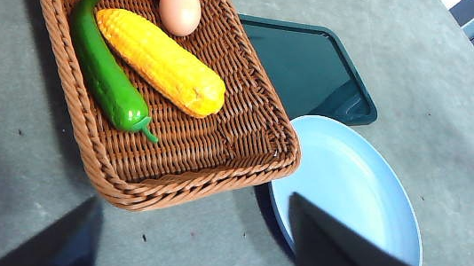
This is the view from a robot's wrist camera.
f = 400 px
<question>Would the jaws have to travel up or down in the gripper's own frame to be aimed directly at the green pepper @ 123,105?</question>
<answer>Down.</answer>
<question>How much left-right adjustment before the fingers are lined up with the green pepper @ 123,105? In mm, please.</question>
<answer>Left 59 mm.</answer>
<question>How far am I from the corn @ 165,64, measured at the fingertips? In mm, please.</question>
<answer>~243 mm.</answer>
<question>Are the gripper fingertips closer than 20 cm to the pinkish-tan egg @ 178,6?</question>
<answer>No.</answer>
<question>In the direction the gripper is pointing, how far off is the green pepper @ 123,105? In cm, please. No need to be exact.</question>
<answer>~20 cm.</answer>
